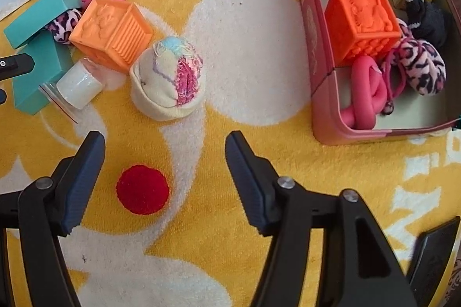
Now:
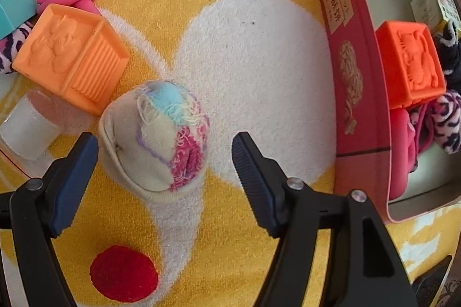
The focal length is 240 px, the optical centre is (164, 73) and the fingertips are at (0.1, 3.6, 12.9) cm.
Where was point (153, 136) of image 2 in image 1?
[163, 64]
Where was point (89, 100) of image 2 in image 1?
[124, 60]
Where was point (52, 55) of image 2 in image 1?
[98, 28]
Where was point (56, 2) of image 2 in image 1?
out of view
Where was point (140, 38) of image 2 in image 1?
[159, 20]
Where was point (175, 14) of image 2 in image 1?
[184, 2]
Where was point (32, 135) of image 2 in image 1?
[81, 87]
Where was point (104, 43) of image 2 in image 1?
[133, 20]
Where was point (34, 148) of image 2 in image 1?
[81, 100]
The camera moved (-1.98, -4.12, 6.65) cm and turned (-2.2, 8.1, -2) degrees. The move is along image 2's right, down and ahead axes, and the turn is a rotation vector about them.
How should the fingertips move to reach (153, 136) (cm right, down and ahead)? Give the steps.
Same point in image 1: (163, 64)
Lens distortion: small
Without the rotation = (163, 64) rotated by (2.2, -8.1, 2) degrees = (129, 54)
Shift in y = 54 − 136 = -82 px
Pixels from centre = 54 − 73 = -19 px
Depth = (focal length × move down − pixels from centre × move ahead) ÷ shift = (240 × (-4.12) − (-19) × 6.65) ÷ (-82) = (-988.8 − (-126.35)) ÷ (-82) = -862.45 ÷ (-82) = 10.5 cm
Right of the camera = (x − centre x) × depth ÷ focal length = (153 − 164) × 10.5 ÷ 240 = -0.5 cm
Down from the camera = (y − centre y) × depth ÷ focal length = (136 − 73) × 10.5 ÷ 240 = 2.8 cm
From the fingertips = (right, down, depth) − fingertips = (-0.5, 2.8, 10.5) − (0.1, 3.6, 12.9) = (-0.6, -0.8, -2.4) cm
Is that point where the fingertips would close? maybe
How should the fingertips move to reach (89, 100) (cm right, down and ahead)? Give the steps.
Same point in image 1: (124, 60)
Lens distortion: small
Without the rotation = (124, 60) rotated by (2.2, -8.1, 2) degrees = (89, 48)
Shift in y = 48 − 100 = -52 px
Pixels from centre = 48 − 73 = -25 px
Depth = (focal length × move down − pixels from centre × move ahead) ÷ shift = (240 × (-4.12) − (-25) × 6.65) ÷ (-52) = (-988.8 − (-166.25)) ÷ (-52) = -822.55 ÷ (-52) = 15.8 cm
Right of the camera ≈ -5.1 cm
Down from the camera ≈ 1.9 cm
From the fingertips = (right, down, depth) − fingertips = (-5.1, 1.9, 15.8) − (0.1, 3.6, 12.9) = (-5.2, -1.7, 2.9) cm
Is that point where the fingertips would close? no
